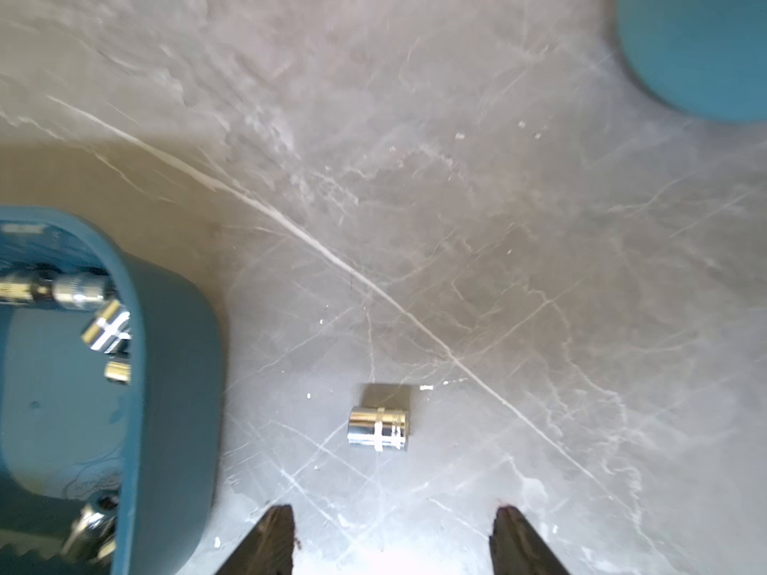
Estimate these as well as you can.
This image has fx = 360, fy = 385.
to point at the box @ (175, 360) how must the gripper move in left right and up down
(a) 80 millimeters to the right, then 14 millimeters up
(b) 80 millimeters to the left, then 14 millimeters up
(b)
Along the gripper's forward direction, how far do the fingertips have left to the box @ (175, 360)?
(a) 14 millimeters
(b) 28 millimeters
(c) 54 millimeters
(d) 104 millimeters
(c)
Which side of the fingers is the socket @ (378, 428) on, and how far over? Roughly is fine.
3 millimeters to the left
Give the depth of the socket @ (378, 428) relative to the camera.
(a) 362 millimeters
(b) 167 millimeters
(c) 785 millimeters
(d) 77 millimeters
(b)
